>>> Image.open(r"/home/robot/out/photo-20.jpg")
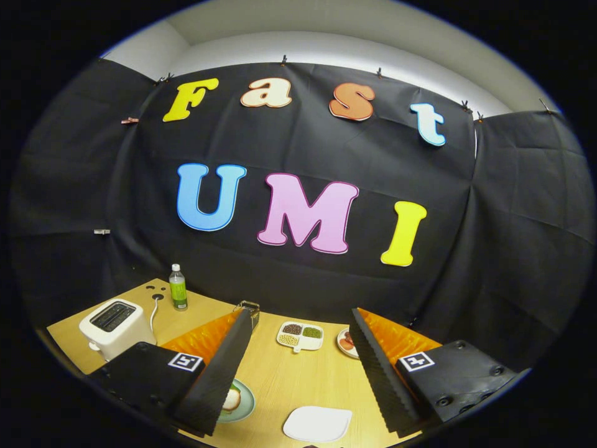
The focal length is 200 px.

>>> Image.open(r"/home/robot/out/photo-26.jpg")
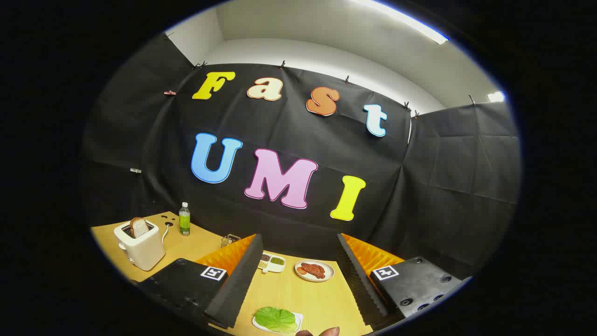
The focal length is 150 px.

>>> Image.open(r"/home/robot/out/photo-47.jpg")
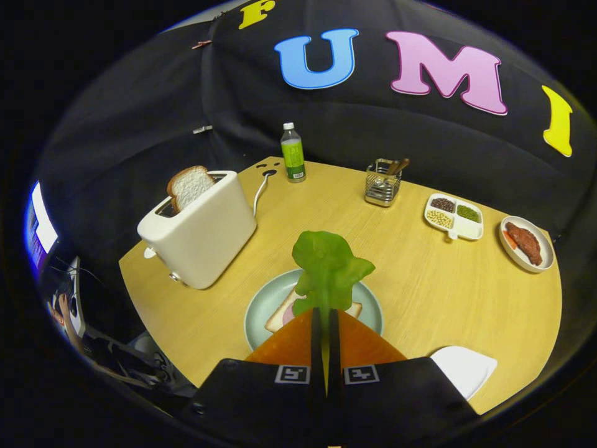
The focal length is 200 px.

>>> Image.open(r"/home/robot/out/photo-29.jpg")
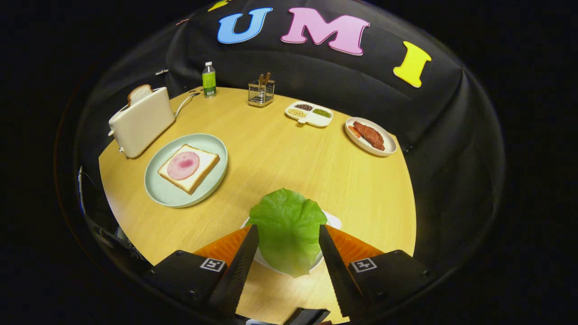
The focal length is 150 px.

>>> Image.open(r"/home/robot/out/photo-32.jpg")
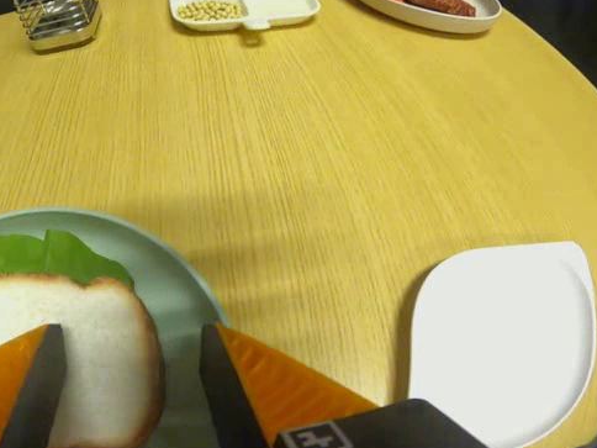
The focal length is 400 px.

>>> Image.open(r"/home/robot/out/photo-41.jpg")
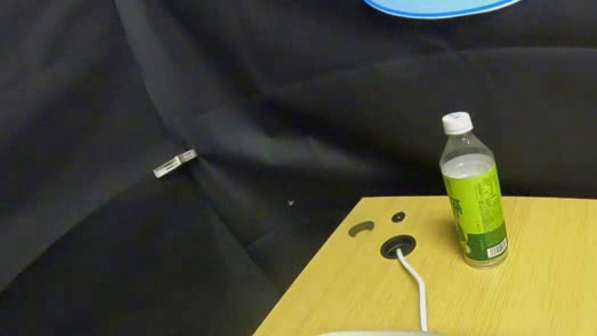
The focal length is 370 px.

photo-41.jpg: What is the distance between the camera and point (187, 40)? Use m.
0.795 m
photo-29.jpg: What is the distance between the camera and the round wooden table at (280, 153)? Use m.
0.345 m
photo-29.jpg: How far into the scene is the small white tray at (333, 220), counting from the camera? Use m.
0.236 m
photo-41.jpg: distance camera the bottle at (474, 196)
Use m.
0.379 m
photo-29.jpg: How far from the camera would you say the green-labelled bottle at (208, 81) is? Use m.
0.459 m
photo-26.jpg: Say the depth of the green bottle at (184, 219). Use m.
0.572 m
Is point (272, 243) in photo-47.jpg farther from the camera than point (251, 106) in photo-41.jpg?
no
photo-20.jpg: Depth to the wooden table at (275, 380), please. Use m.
0.383 m
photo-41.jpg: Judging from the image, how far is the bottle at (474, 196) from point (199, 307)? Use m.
0.675 m
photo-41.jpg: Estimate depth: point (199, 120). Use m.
0.844 m
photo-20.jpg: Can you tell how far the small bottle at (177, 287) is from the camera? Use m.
0.620 m
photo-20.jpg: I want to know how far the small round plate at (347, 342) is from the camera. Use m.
0.564 m
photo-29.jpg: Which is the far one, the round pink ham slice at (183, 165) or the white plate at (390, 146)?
the white plate
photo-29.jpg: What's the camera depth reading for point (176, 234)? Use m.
0.173 m
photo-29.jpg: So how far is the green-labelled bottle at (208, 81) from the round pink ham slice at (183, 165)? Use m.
0.503 m
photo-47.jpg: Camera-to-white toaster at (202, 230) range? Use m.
0.313 m
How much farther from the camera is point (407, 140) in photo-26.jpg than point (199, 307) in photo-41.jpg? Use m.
0.151 m
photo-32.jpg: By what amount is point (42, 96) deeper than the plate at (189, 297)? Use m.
0.102 m
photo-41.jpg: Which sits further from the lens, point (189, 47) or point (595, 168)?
point (189, 47)
